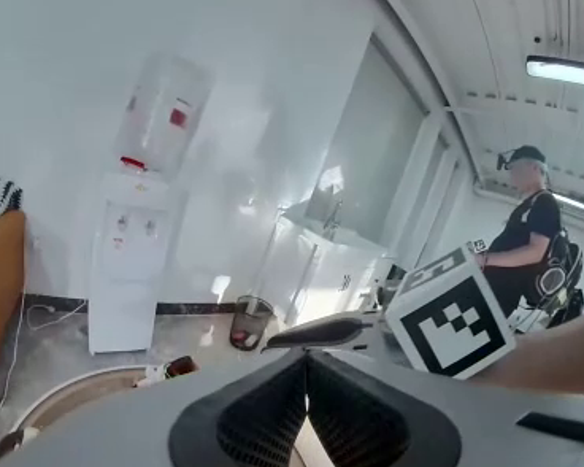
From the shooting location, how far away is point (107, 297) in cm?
86.6

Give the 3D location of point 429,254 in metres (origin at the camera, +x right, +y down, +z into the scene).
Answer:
(2.615, 0.415, 4.154)

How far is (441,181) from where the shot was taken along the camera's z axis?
346.4cm

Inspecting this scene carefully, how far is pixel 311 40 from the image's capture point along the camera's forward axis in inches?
51.30

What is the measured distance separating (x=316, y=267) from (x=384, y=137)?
175.6 centimetres

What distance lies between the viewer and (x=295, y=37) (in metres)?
1.241

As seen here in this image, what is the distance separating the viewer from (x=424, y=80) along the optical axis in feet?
7.170

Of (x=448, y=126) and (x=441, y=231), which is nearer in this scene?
(x=448, y=126)

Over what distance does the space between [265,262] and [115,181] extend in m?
1.089

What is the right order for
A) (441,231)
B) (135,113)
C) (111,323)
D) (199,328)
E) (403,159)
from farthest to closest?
(441,231), (403,159), (199,328), (111,323), (135,113)

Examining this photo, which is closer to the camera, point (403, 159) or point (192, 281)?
point (192, 281)

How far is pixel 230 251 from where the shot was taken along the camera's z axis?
1.521 m

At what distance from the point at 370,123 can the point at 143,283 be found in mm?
2214

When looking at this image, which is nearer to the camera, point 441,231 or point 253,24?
point 253,24

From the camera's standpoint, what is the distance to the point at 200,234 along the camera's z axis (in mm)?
1365

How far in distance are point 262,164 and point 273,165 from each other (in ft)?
0.272

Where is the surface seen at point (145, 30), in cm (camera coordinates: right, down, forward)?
(-69.4, -93.8, 81.7)

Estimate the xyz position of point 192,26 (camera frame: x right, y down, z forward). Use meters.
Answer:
(-0.505, -1.028, 0.924)

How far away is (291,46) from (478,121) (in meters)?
3.076

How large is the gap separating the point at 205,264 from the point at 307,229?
26.30 inches

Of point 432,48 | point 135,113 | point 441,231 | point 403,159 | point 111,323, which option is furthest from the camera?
point 441,231

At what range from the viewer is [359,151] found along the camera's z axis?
2142 millimetres

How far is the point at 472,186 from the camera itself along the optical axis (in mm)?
4565
